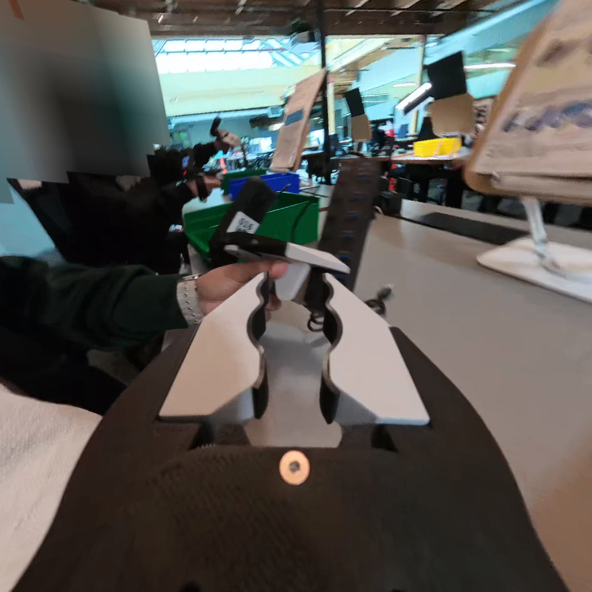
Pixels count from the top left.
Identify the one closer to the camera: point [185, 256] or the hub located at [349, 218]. The hub located at [349, 218].
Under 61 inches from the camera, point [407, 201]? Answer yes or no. Yes.
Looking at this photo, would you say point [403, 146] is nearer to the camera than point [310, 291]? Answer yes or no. No.
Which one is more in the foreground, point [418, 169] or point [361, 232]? Point [361, 232].
